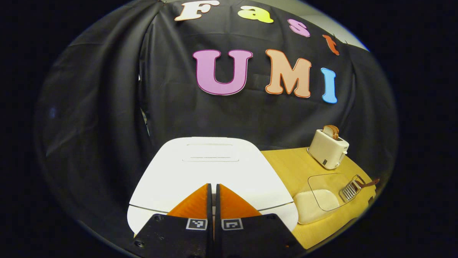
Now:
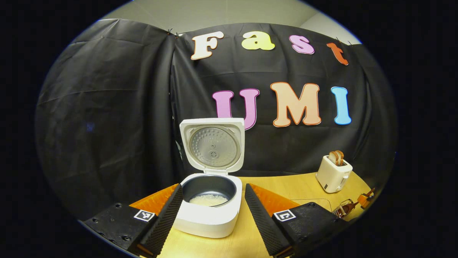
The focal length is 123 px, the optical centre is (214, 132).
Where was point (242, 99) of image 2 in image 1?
[230, 59]
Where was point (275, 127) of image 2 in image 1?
[266, 94]
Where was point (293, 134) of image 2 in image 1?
[282, 104]
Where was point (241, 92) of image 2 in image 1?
[230, 52]
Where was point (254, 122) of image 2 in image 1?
[243, 85]
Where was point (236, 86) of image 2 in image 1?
[225, 46]
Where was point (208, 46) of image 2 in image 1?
[198, 10]
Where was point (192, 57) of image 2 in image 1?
[176, 19]
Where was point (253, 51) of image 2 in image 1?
[249, 20]
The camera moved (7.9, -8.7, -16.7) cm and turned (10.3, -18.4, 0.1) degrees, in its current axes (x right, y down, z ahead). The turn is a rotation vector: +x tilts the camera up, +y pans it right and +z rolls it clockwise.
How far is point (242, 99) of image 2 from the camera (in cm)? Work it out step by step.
In image 1: (230, 59)
Lens distortion: too large to triangulate
Depth ≈ 67.0 cm
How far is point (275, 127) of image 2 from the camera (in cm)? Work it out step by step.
In image 1: (266, 94)
Lens distortion: too large to triangulate
Depth ≈ 63.9 cm
